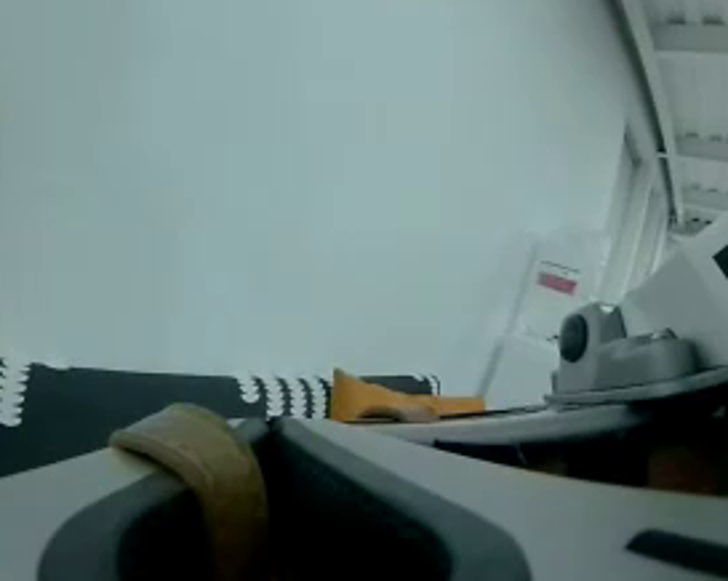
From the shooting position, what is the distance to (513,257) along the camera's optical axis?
1.752 metres

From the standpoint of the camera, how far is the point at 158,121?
1.970 ft

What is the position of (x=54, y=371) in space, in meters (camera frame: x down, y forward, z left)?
(0.163, 0.572, 0.525)

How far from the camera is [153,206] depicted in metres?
0.644

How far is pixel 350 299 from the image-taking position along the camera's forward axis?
1.089m

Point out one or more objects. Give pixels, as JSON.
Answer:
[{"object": "tan strap", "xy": [212, 489]}]

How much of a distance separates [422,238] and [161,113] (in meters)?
0.850

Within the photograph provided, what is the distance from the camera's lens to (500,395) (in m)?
1.822

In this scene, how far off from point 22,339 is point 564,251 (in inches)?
75.32

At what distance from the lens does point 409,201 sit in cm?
114.8

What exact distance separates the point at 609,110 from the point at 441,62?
6.324 ft

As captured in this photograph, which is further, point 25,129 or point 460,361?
point 460,361

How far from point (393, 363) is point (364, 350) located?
0.169 meters

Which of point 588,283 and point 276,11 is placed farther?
point 588,283

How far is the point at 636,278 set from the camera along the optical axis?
192.26 inches

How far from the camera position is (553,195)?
1.918 m

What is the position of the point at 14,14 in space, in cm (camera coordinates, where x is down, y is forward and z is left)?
(-41.2, 36.8, 51.4)

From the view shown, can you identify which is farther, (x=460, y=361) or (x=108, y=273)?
(x=460, y=361)
